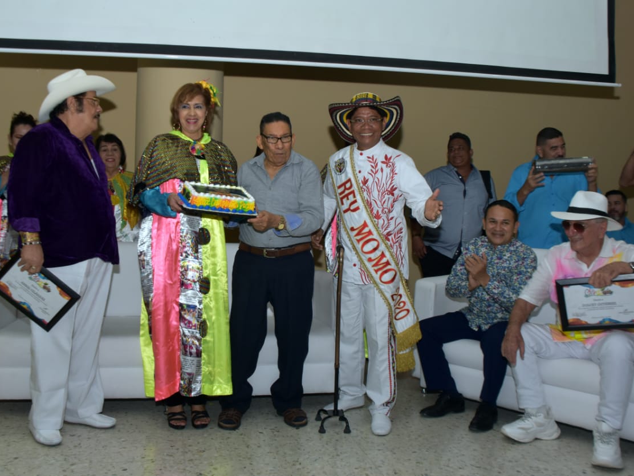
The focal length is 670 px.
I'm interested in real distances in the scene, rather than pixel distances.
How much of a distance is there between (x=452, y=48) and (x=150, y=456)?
287 centimetres

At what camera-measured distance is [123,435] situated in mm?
2968

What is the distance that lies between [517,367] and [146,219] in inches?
72.6

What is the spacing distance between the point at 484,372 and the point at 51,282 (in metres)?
2.05

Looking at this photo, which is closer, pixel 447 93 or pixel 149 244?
pixel 149 244

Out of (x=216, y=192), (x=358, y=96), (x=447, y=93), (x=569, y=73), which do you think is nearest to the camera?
(x=216, y=192)

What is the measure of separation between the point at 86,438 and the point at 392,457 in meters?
1.34

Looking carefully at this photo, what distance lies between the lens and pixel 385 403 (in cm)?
317

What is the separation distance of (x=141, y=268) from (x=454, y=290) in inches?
60.8

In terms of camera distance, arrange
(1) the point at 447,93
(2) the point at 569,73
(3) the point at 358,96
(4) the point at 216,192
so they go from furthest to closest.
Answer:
(1) the point at 447,93 > (2) the point at 569,73 > (3) the point at 358,96 > (4) the point at 216,192

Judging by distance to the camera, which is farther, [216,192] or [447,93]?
[447,93]

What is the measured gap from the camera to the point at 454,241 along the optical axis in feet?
14.2

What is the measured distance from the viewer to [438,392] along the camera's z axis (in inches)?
143

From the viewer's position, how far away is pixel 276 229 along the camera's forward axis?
303 cm

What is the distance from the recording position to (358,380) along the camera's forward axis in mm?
3344

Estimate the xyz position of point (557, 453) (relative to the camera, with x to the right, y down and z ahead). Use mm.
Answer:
(1042, 933, 2888)

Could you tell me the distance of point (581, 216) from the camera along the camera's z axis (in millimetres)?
2989

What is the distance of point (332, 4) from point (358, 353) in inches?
80.4

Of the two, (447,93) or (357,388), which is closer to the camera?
(357,388)

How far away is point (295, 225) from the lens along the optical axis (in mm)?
3039

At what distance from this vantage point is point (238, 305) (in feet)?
10.2

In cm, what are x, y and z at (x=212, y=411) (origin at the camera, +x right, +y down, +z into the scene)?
(-52, 87, 335)

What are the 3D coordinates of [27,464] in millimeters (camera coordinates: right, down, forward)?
(-1147, 896, 2633)
